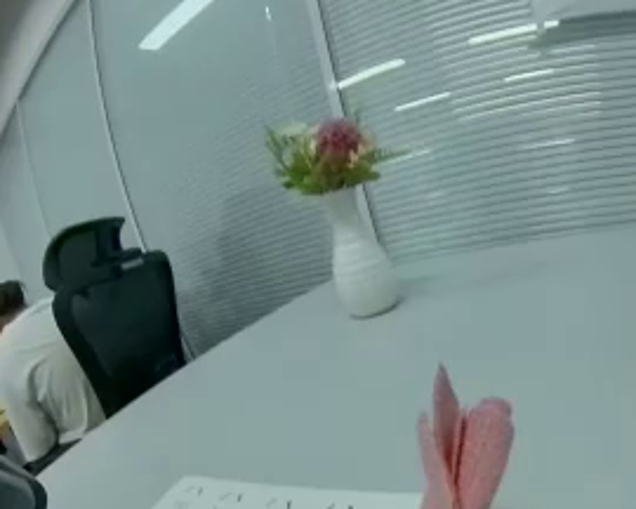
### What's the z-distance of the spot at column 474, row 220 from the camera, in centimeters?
I'd estimate 87.7cm.

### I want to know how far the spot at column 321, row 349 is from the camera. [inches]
It's roughly 20.1in from the lens.

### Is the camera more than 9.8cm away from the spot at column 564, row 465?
yes

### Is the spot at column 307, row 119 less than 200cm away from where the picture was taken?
yes

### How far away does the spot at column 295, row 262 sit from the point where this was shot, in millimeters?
Close to 1260mm.

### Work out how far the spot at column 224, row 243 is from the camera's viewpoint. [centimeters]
143.0cm from the camera.

